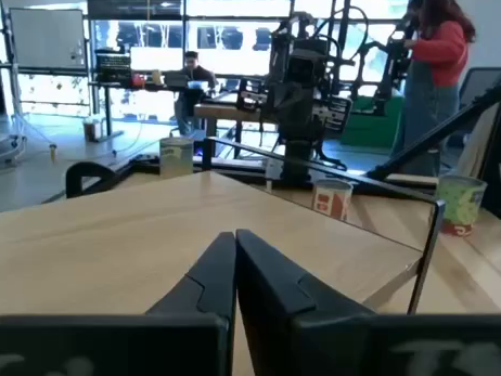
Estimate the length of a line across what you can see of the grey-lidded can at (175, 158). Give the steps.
Real span ≈ 6.3 cm
Opposite edges: (159, 158), (192, 158)
Span in pixels = 192 - 159 = 33 px
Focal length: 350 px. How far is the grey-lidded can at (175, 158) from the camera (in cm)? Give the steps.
Depth = focal length × real span / span in pixels = 350 × 6.3 / 33 = 66.8 cm
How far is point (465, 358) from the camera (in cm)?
3.6
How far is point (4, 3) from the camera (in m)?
4.60
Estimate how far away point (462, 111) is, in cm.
63.9
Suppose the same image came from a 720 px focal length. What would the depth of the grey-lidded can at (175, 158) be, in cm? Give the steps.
Depth = focal length × real span / span in pixels = 720 × 6.3 / 33 = 137.5 cm
